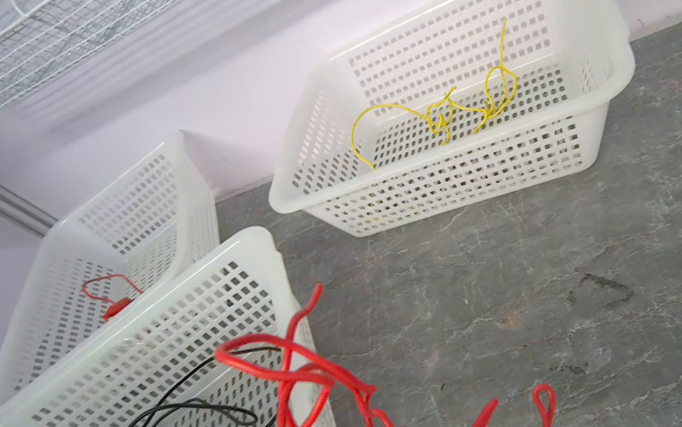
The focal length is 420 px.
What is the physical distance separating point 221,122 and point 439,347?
493 mm

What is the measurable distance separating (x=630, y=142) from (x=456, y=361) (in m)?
0.256

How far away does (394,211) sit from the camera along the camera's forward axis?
1.411ft

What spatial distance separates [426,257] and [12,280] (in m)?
0.794

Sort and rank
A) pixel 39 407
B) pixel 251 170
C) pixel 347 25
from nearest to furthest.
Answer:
pixel 39 407 → pixel 347 25 → pixel 251 170

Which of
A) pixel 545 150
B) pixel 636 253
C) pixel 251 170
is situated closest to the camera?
pixel 636 253

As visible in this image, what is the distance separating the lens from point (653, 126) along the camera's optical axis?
0.347m

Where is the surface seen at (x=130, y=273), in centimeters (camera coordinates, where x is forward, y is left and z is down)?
(77.1, 32.6, 9.5)

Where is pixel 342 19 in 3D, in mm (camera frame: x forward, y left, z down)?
(552, -10, -225)

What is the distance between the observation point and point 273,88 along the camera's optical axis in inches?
25.19

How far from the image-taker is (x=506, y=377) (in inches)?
11.77

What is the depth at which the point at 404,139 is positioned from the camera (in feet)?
1.833

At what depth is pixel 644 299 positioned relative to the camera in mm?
268

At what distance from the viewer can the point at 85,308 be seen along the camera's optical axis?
2.261ft

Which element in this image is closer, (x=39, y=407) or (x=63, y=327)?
(x=39, y=407)

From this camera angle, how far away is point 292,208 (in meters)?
0.416

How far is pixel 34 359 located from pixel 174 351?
0.224 m

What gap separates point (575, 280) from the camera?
12.20 inches

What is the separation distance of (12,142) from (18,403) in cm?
47.5

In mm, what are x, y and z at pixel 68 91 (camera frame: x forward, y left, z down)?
(720, 373, -158)

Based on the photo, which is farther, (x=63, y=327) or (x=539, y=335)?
(x=63, y=327)

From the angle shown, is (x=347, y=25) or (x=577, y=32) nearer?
(x=577, y=32)

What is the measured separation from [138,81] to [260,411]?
479 mm
